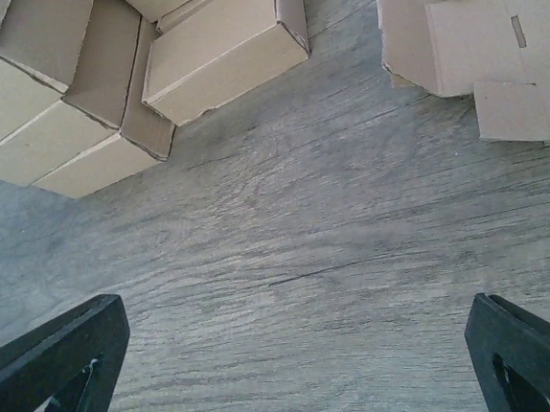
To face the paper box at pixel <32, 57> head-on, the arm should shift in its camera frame up.
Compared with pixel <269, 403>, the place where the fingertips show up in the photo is higher.
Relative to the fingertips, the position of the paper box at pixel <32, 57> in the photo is higher.
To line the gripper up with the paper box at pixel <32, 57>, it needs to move 22.5 cm to the left.
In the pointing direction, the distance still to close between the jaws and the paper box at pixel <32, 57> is 25.4 cm.
